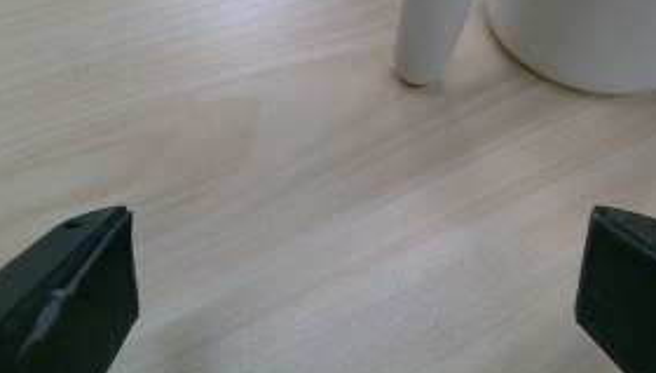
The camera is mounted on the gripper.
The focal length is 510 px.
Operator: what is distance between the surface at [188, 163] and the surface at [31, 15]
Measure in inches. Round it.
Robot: About 3 in apart.
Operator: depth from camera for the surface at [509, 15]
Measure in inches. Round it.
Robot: Close to 7 in.
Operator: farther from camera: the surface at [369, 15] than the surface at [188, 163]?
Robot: Yes
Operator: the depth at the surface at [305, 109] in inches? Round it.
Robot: It's 6 in away.
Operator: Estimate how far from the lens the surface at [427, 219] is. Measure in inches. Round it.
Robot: That's 6 in.
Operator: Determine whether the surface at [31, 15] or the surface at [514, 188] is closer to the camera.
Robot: The closer one is the surface at [514, 188].
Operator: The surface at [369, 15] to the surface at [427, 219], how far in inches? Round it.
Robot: I get 3 in.
